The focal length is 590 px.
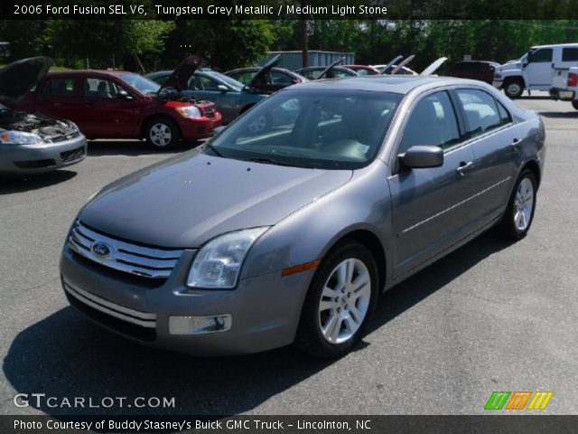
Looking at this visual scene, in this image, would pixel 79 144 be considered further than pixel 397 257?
Yes

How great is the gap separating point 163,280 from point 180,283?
89 millimetres

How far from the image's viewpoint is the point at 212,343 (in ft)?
9.87

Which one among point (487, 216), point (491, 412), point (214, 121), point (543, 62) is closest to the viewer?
point (491, 412)

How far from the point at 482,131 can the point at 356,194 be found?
6.36 feet

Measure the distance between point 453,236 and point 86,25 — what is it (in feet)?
68.2

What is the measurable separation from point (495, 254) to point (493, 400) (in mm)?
2492

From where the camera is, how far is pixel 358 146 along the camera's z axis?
3977 mm

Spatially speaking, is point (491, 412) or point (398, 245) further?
point (398, 245)

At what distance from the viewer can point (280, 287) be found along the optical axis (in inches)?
120

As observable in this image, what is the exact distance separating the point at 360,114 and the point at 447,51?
5550 centimetres

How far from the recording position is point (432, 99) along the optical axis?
446 centimetres

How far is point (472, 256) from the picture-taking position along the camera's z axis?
5336 mm

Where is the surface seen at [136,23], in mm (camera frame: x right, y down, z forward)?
(-5774, -7316, 22312)

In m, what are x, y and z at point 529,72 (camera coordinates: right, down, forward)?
(10.46, -6.26, 25.55)

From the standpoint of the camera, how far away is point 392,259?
150 inches

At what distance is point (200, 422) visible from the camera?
2920 millimetres

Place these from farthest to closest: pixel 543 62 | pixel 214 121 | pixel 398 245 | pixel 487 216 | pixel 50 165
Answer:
pixel 543 62, pixel 214 121, pixel 50 165, pixel 487 216, pixel 398 245

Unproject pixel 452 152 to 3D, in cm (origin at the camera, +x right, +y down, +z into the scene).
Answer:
(122, -49, 442)

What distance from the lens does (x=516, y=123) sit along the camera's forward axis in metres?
5.49

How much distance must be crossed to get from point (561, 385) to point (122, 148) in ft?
33.6

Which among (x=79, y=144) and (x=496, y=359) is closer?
(x=496, y=359)

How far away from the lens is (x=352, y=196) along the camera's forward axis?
349cm
